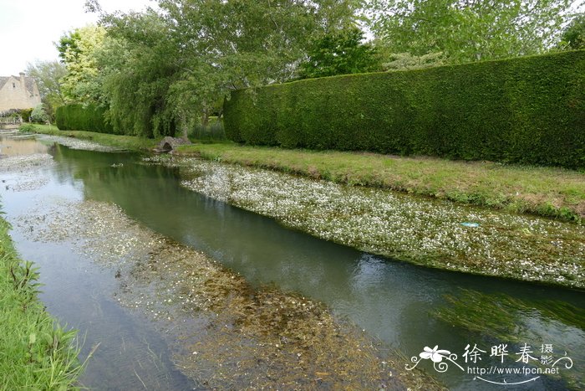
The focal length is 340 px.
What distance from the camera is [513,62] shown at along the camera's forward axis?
12594 millimetres

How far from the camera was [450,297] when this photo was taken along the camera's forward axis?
5.64 meters

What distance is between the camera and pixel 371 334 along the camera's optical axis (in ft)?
15.5

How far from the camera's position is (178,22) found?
74.0 ft

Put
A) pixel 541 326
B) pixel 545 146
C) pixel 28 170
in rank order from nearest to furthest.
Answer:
pixel 541 326
pixel 545 146
pixel 28 170

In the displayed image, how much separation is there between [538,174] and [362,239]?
23.6 ft

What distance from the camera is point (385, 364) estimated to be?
4.12m

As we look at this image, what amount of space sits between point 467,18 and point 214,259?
15879 mm

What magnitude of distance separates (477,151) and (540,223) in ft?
19.0

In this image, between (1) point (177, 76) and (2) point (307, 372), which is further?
(1) point (177, 76)

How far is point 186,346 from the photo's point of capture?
14.8 ft

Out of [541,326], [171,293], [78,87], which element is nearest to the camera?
[541,326]

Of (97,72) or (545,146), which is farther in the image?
(97,72)

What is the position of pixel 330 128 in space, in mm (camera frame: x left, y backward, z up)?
(-2118, -18953, 3724)

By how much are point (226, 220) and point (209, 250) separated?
2349 millimetres

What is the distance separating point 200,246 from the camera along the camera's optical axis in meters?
8.10

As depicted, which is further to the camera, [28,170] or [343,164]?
[28,170]

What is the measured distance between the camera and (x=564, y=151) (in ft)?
38.2

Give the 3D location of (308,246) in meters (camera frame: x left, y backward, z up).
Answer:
(-0.39, -8.04, -1.20)

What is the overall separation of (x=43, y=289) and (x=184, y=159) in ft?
57.0

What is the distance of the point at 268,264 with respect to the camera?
711 cm

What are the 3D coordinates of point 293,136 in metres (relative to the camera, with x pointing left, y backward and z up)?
(-0.08, -21.00, 3.66)

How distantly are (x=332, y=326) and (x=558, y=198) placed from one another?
822 cm
